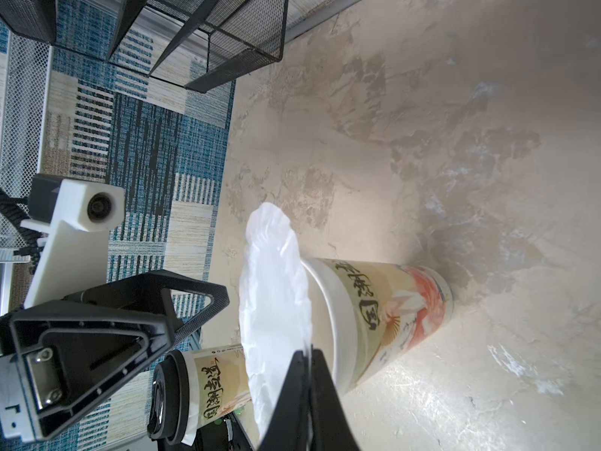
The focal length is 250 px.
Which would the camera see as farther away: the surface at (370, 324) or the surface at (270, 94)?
the surface at (270, 94)

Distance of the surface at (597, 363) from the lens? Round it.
16 cm

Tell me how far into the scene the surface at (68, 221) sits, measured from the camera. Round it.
19 cm

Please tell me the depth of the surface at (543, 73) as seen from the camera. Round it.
19 cm

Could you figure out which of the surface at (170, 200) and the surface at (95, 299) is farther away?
the surface at (170, 200)

